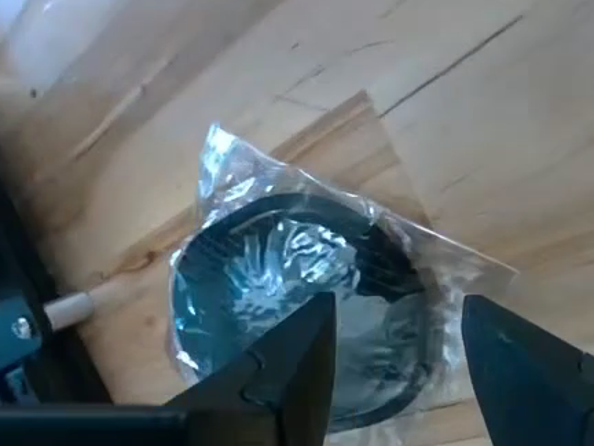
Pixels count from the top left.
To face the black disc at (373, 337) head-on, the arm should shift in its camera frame down.
